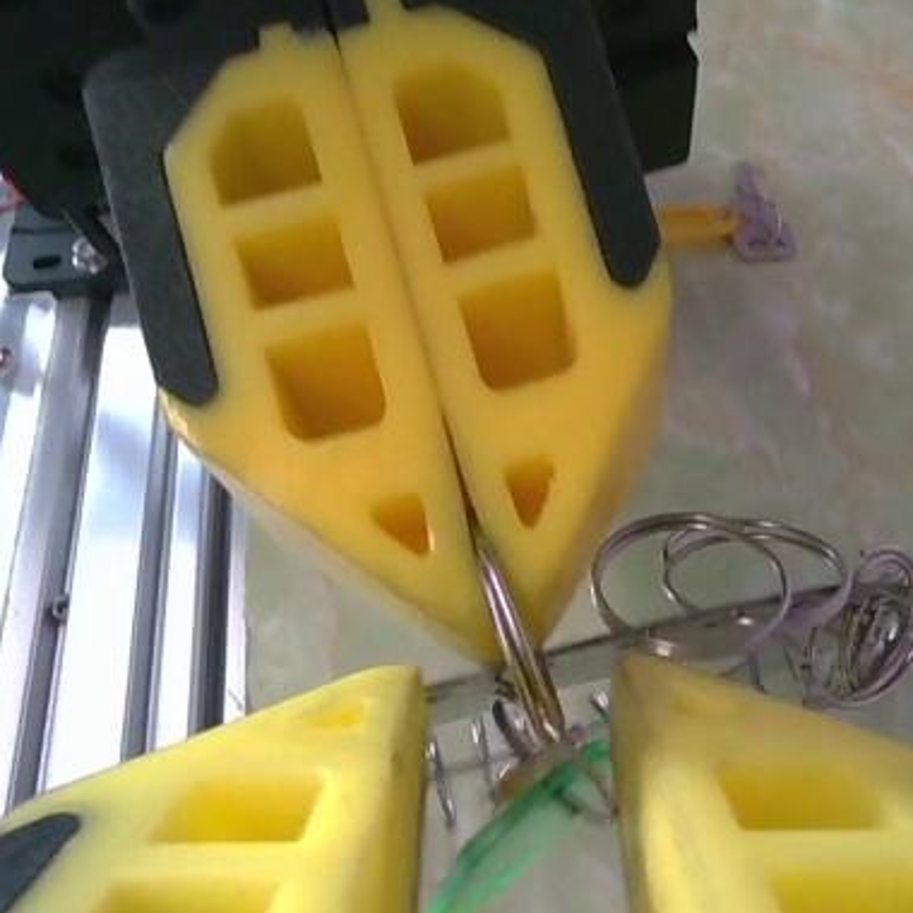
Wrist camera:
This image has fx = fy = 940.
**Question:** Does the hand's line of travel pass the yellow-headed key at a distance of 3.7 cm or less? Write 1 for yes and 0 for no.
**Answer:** 0

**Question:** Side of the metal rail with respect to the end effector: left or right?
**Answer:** Left!

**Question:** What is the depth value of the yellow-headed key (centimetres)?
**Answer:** Somewhere near 36.2 cm.

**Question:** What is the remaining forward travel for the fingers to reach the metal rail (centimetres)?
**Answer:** 19.1 cm.

